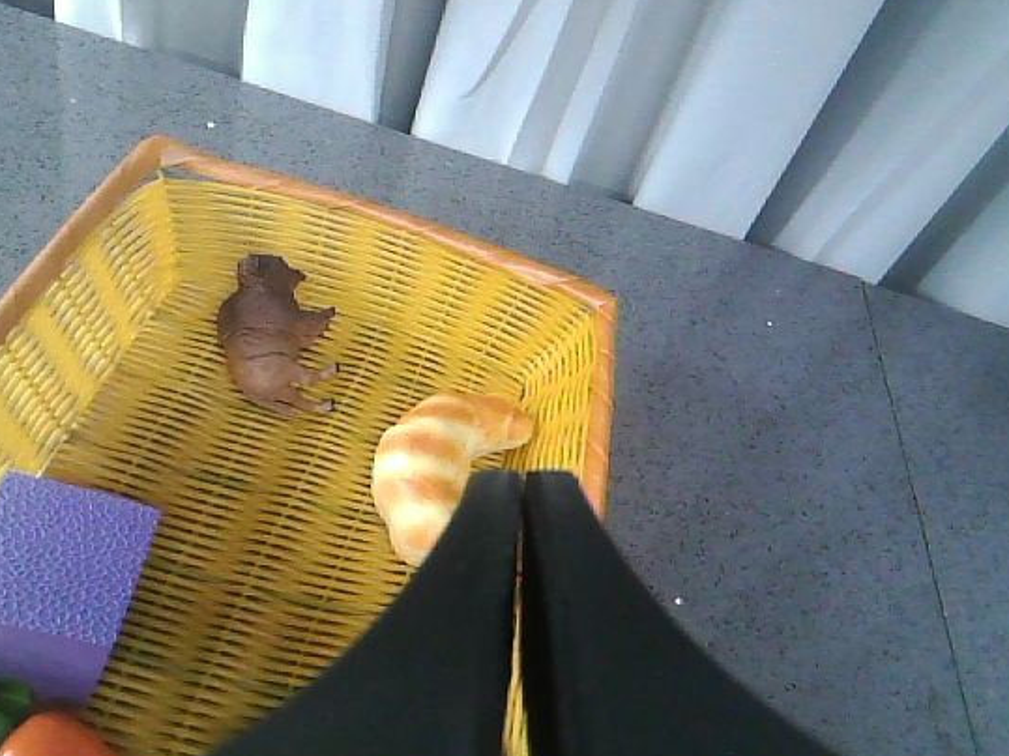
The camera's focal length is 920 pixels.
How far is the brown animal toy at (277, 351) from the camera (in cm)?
52.2
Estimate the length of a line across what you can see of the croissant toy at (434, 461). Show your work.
Actual size ~ 9.0 cm
Edge pixels: (384, 519), (491, 396)
Apparent size = sqrt((491 - 384)**2 + (519 - 396)**2) = 163 px
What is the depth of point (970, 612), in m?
0.562
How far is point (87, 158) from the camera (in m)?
0.596
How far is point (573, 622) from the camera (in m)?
0.078
